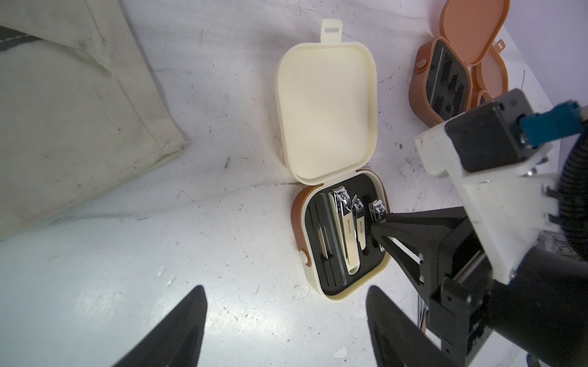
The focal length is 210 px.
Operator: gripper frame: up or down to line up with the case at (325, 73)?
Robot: You'd move up.
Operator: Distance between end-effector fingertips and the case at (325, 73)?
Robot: About 6.4 in from the case at (325, 73).
